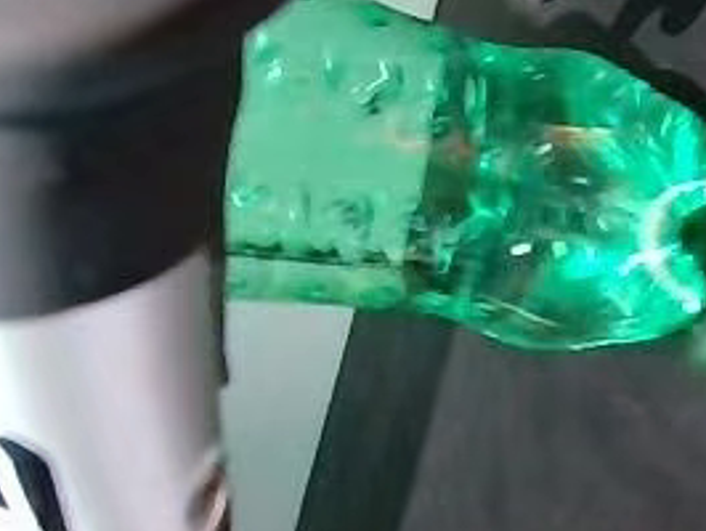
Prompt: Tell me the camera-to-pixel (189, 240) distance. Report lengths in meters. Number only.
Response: 0.067

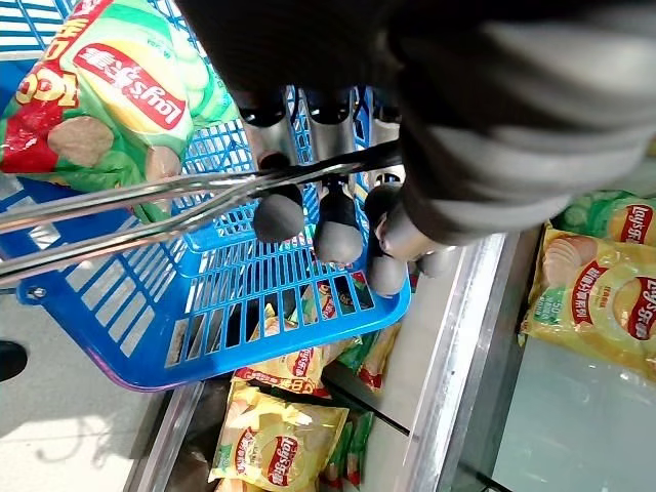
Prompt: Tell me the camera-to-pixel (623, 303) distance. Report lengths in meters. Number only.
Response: 0.425

